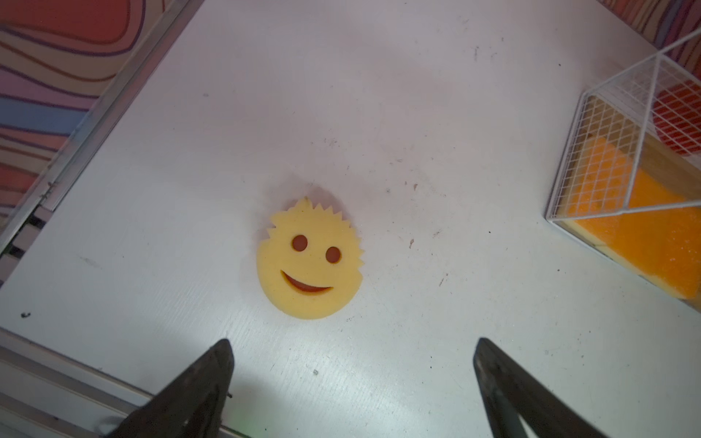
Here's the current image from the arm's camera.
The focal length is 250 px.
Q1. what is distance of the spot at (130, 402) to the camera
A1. 22.4 cm.

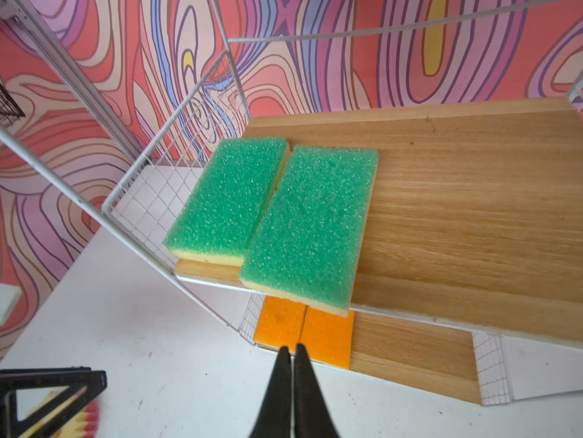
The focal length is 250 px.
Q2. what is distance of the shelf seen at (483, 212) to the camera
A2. 16.4 cm.

